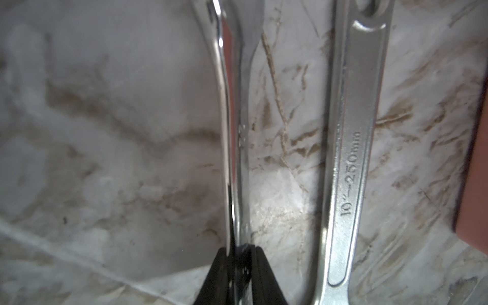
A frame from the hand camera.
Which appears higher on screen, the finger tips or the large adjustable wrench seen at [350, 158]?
the large adjustable wrench seen at [350, 158]

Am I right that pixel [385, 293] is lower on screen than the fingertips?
yes

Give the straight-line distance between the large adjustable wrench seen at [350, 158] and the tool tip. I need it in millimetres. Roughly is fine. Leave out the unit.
76

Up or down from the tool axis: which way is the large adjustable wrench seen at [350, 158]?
up

